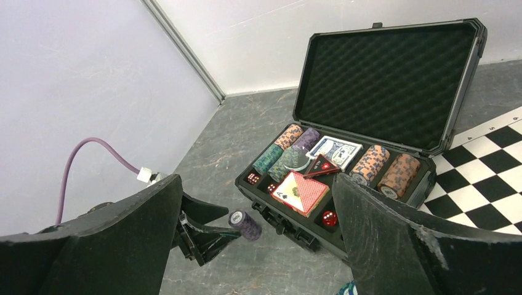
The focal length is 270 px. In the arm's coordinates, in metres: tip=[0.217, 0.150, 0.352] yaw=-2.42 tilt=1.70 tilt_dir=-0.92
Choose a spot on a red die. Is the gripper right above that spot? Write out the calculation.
Red die: pixel (329, 216)
Spot straight below the gripper: below the picture
Gap right in the picture ≈ -0.026 m
Gap up in the picture ≈ 0.145 m
Picture right, in the arm's axes = (cos(yaw), sin(yaw)) = (cos(-2.42), sin(-2.42)) = (-0.751, -0.661)
Picture up, in the arm's axes = (-sin(yaw), cos(yaw)) = (0.661, -0.751)
Move = gap right × picture right + gap up × picture up = -0.026 × (-0.751, -0.661) + 0.145 × (0.661, -0.751) = (0.115, -0.092) m
Target = tip + move = (0.217, 0.150) + (0.115, -0.092) = (0.332, 0.058) m
Length of the move = √(0.115² + (-0.092)²) = 0.147 m
Lined up (within 0.02 m)? 0.147 ≥ 0.02, so no
